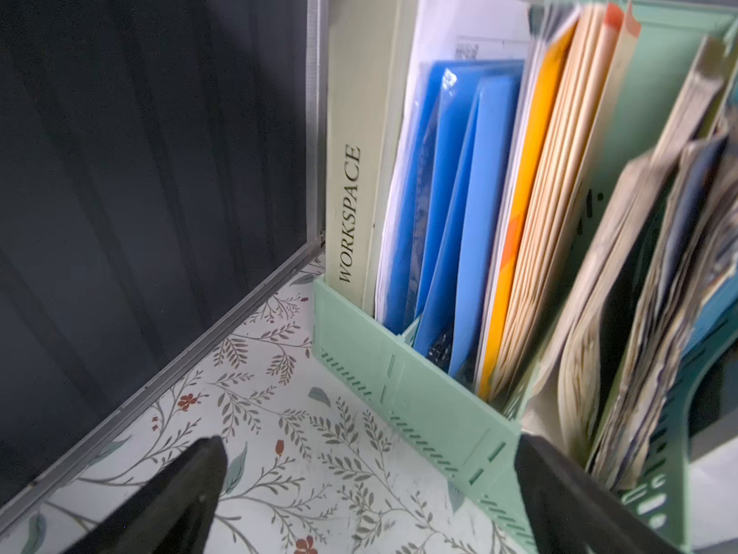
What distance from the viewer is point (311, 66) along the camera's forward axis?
36.0 cm

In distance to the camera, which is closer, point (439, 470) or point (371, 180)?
point (371, 180)

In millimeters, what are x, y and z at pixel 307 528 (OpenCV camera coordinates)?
(-40, 153, 200)

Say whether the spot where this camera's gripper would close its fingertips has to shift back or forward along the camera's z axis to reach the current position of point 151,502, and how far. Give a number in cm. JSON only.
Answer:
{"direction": "back", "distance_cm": 2.8}

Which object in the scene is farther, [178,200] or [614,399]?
[178,200]

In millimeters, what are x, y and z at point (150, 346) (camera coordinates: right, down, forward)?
(-195, 58, 273)

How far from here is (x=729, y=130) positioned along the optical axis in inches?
4.78

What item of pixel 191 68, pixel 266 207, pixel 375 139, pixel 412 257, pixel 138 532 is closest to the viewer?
pixel 138 532

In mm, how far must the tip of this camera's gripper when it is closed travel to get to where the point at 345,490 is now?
154

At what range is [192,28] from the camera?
234mm

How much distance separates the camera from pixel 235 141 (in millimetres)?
300

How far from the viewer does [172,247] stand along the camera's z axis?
27.3 centimetres

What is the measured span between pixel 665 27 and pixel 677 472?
0.291 meters

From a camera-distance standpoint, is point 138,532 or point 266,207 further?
point 266,207

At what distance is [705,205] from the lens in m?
0.126

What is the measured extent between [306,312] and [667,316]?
0.282m

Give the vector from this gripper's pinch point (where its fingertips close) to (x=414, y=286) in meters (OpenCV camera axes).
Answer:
(0.032, -0.044, 0.119)

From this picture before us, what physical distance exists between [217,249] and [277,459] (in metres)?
0.198

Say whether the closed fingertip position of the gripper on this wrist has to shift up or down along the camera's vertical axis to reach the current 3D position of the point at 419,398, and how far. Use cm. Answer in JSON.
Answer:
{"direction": "down", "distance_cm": 2.8}

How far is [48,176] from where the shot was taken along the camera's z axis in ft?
0.610

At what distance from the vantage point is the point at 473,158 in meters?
0.158

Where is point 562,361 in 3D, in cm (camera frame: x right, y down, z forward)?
(12.6, 5.2, 20.4)

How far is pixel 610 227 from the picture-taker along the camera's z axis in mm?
152

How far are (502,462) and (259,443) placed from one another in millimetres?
170

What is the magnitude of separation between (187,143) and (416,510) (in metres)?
0.320

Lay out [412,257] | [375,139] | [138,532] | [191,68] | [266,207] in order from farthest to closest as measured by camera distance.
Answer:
[266,207]
[191,68]
[412,257]
[375,139]
[138,532]

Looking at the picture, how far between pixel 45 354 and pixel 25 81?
0.158 meters
